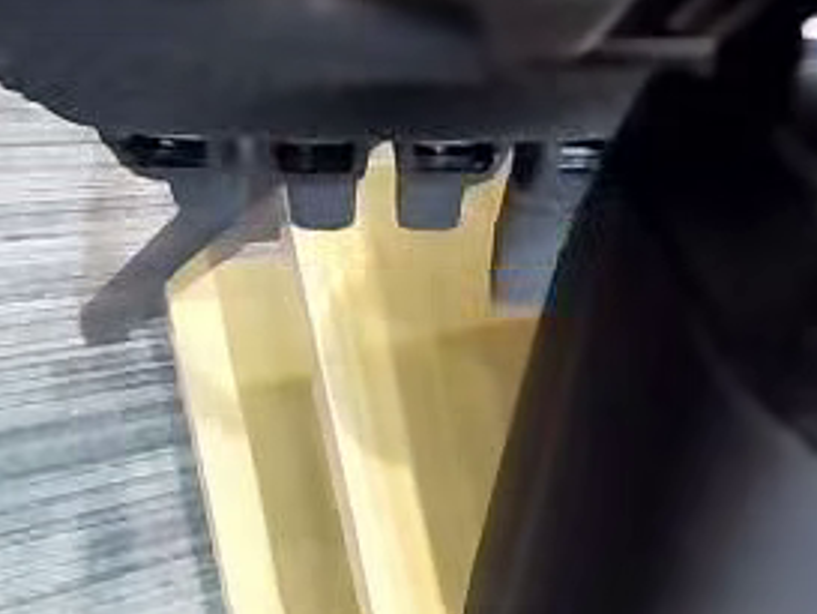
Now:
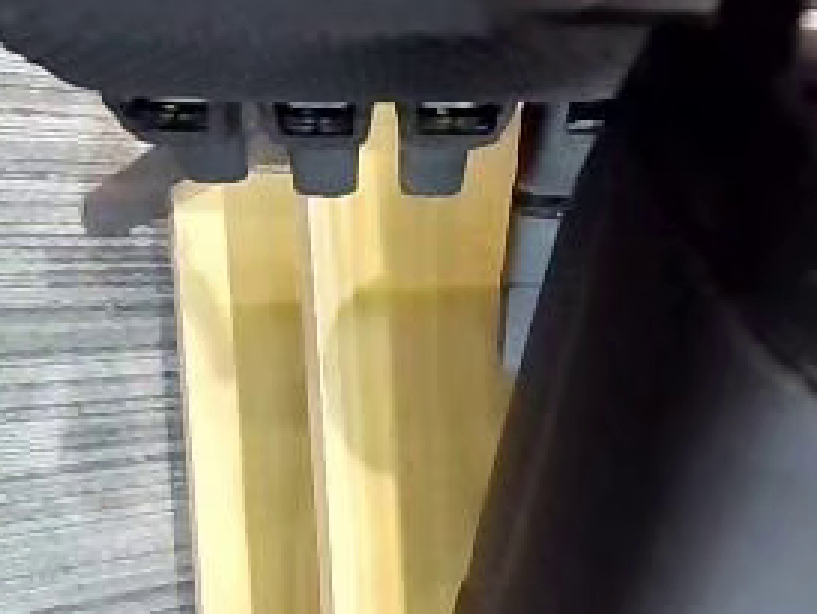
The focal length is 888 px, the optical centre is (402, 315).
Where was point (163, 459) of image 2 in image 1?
[189, 554]
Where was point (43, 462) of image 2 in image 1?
[71, 575]
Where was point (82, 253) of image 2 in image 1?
[84, 363]
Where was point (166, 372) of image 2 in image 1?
[180, 468]
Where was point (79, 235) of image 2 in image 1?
[79, 346]
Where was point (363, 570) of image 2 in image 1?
out of view
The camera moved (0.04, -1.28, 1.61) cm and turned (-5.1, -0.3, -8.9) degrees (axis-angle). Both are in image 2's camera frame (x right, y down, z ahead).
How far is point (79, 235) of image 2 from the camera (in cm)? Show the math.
Match in image 1: (79, 346)
Lens distortion: small
Corrected for the turn = (79, 346) rotated by (5.1, 0.3, 8.9) degrees = (88, 217)
Shift in y = 217 − 235 = -18 px
Pixels from centre = 217 − 315 = -98 px
Depth = (focal length × move down − pixels from centre × move ahead) ÷ shift = (888 × (-1.28) − (-98) × 1.61) ÷ (-18) = (-1136.64 − (-157.78)) ÷ (-18) = -978.86 ÷ (-18) = 54.4 cm
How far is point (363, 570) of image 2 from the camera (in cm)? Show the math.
Match in image 1: out of view, so can't triangulate
Estimated depth ≈ 32.6 cm
